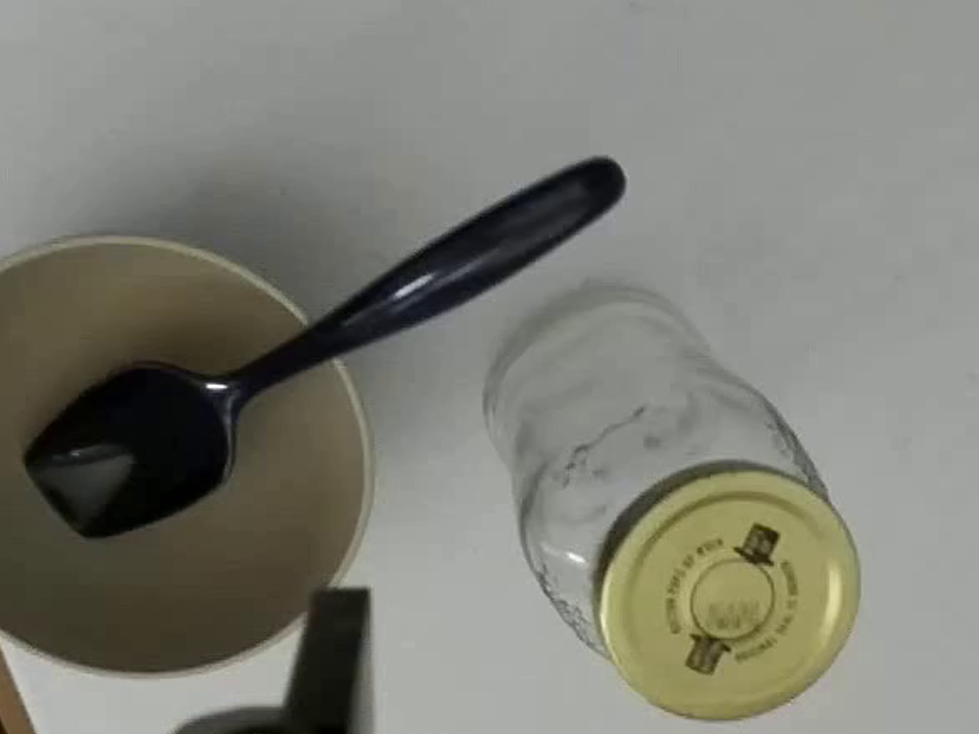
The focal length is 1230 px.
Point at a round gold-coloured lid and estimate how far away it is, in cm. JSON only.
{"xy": [731, 580], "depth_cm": 29.9}
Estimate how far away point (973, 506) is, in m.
0.497
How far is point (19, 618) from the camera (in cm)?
40.9
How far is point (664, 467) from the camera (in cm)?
30.2
